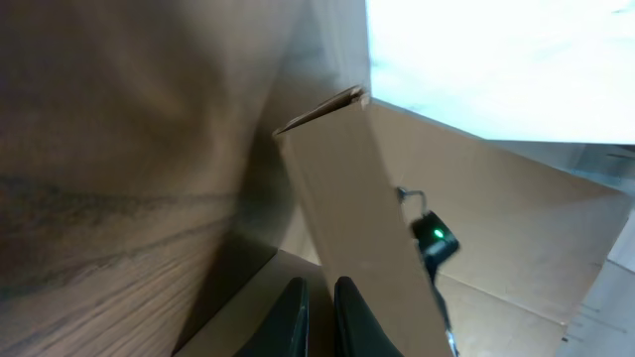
**Judging from the image, how far is the spot at (42, 293) from the spot at (168, 111)? Answer in mm. Leave out the unit.**
45

**Judging from the image, how far is the spot at (218, 246) from the spot at (574, 17)? Answer in mm. Leave out the unit.**
253

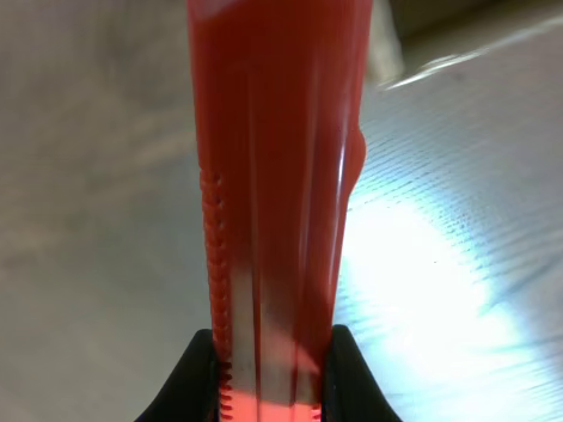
**Judging from the image, how far is the spot at (8, 218) from the spot at (181, 277)? Answer in mm. Leave out the unit.**
123

**Judging from the image, how far is the spot at (1, 59) from the spot at (329, 343)? Answer in mm. Leave out the unit.**
249

